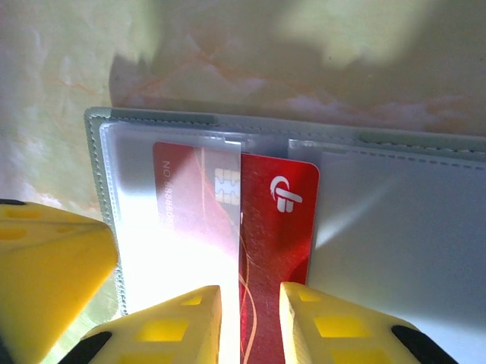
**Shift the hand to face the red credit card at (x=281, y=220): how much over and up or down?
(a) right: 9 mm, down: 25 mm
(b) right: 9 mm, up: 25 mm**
(b) right: 9 mm, up: 25 mm

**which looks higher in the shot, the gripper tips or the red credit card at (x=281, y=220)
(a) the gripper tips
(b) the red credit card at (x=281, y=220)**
(b) the red credit card at (x=281, y=220)

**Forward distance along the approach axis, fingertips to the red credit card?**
6 mm

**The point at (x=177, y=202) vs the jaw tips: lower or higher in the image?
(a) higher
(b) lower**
(a) higher

